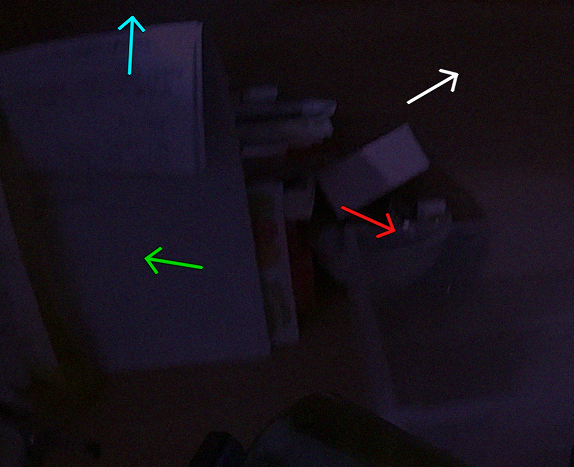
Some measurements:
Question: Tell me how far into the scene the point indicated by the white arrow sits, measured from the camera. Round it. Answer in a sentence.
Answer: It's 41 cm away.

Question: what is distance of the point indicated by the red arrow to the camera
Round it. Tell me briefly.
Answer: Approximately 33 cm.

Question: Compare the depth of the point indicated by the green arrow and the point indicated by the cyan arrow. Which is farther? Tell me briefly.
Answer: the point indicated by the cyan arrow

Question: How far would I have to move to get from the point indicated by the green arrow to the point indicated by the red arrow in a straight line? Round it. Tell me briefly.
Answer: 15 cm

